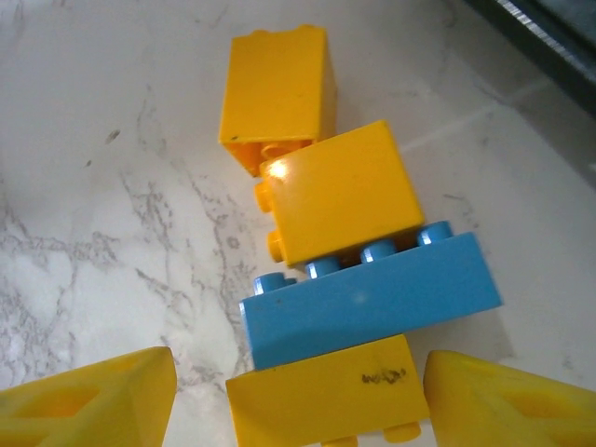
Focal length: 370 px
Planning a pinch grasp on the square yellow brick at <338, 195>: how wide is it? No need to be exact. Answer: 4 centimeters
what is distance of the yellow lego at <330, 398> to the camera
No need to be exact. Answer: 9 centimeters
